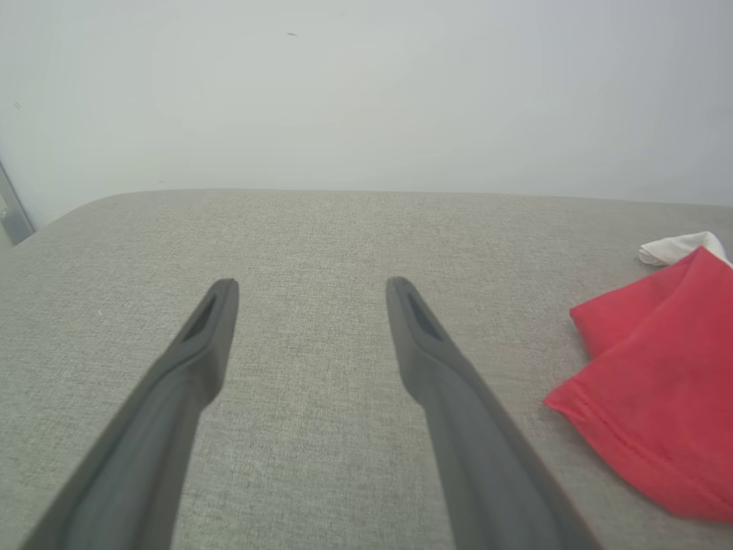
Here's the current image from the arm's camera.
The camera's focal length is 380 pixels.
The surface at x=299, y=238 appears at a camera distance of 0.339 m.
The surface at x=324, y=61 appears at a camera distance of 0.538 m.
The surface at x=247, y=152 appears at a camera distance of 0.624 m.
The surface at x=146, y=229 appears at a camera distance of 0.360 m.
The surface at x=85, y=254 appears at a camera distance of 0.322 m.
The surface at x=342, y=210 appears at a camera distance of 0.401 m.
